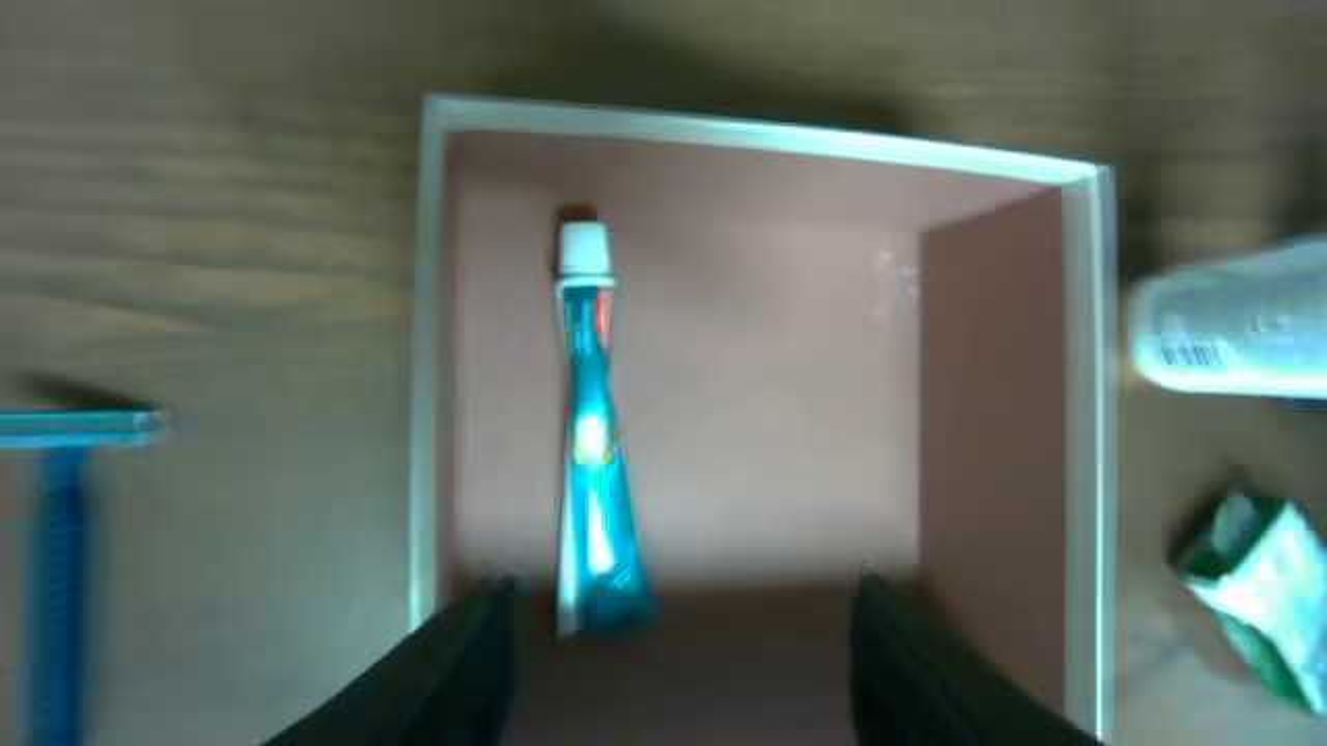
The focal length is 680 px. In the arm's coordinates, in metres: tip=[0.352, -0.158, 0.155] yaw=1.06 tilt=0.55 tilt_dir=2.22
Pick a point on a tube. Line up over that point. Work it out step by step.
Tube: pixel (587, 477)
Spot straight below the gripper: (559, 481)
Error right in the picture ~ 0.010 m
Error up in the picture ~ 0.003 m
Picture right, in the arm's axes = (cos(yaw), sin(yaw)) = (cos(1.06), sin(1.06)) = (0.489, 0.872)
Picture up, in the arm's axes = (-sin(yaw), cos(yaw)) = (-0.872, 0.489)
Move = error right * picture right + error up * picture up = 0.010 * (0.489, 0.872) + 0.003 * (-0.872, 0.489) = (0.002, 0.010) m
Target = tip + move = (0.352, -0.158) + (0.002, 0.010) = (0.354, -0.148) m
Length of the move = sqrt(0.002**2 + 0.010**2) = 0.010 m
Lined up before moving (within 0.02 m)? 0.010 < 0.02, so yes
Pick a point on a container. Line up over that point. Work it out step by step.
Container: pixel (768, 135)
Spot straight below the gripper: (559, 481)
Error right in the picture ~ 0.047 m
Error up in the picture ~ 0.103 m
Picture right, in the arm's axes = (cos(yaw), sin(yaw)) = (cos(1.06), sin(1.06)) = (0.489, 0.872)
Picture up, in the arm's axes = (-sin(yaw), cos(yaw)) = (-0.872, 0.489)
Move = error right * picture right + error up * picture up = 0.047 * (0.489, 0.872) + 0.103 * (-0.872, 0.489) = (-0.067, 0.091) m
Target = tip + move = (0.352, -0.158) + (-0.067, 0.091) = (0.285, -0.067) m
Length of the move = sqrt((-0.067)**2 + 0.091**2) = 0.113 m
Lined up before moving (within 0.02 m)? 0.113 >= 0.02, so no
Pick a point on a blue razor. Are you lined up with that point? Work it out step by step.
Blue razor: pixel (61, 517)
Spot straight below the gripper: (559, 481)
Error right in the picture ~ -0.163 m
Error up in the picture ~ -0.009 m
Picture right, in the arm's axes = (cos(yaw), sin(yaw)) = (cos(1.06), sin(1.06)) = (0.489, 0.872)
Picture up, in the arm's axes = (-sin(yaw), cos(yaw)) = (-0.872, 0.489)
Move = error right * picture right + error up * picture up = -0.163 * (0.489, 0.872) + (-0.009) * (-0.872, 0.489) = (-0.072, -0.147) m
Target = tip + move = (0.352, -0.158) + (-0.072, -0.147) = (0.280, -0.305) m
Length of the move = sqrt((-0.072)**2 + (-0.147)**2) = 0.164 m
Lined up (within 0.02 m)? 0.164 >= 0.02, so no
